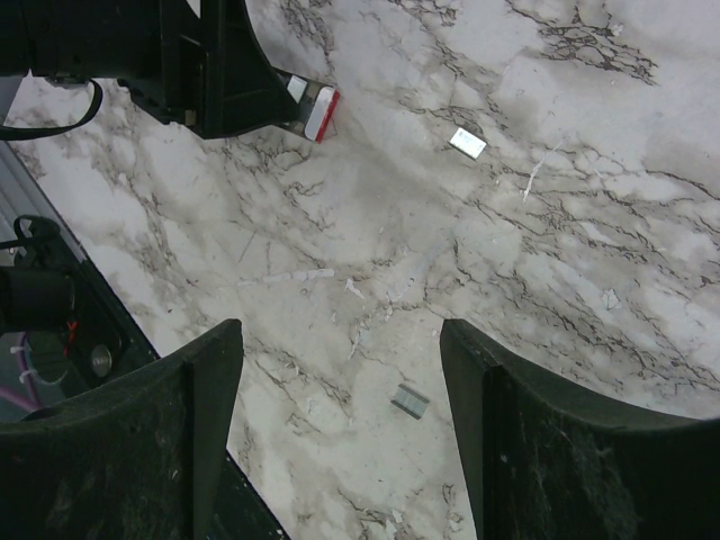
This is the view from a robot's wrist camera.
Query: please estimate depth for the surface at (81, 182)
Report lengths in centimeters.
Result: It's about 45 cm away.
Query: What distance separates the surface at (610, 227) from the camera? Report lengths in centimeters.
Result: Depth: 24 cm.
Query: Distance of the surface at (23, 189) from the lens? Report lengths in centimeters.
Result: The camera is 51 cm from the surface at (23, 189).
